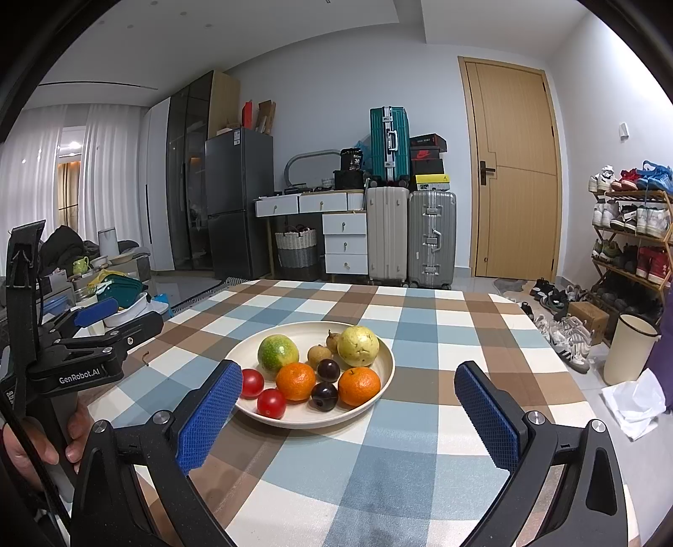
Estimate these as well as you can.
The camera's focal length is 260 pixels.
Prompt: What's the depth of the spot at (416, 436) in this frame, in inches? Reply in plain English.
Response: Its depth is about 7.8in.

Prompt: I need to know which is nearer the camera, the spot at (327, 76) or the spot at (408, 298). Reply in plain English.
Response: Going with the spot at (408, 298).

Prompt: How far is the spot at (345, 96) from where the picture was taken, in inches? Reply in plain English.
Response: 77.5in from the camera.

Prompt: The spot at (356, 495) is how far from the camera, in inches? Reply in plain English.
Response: Its depth is about 5.7in.

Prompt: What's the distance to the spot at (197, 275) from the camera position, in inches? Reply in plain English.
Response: 102.8in, roughly.

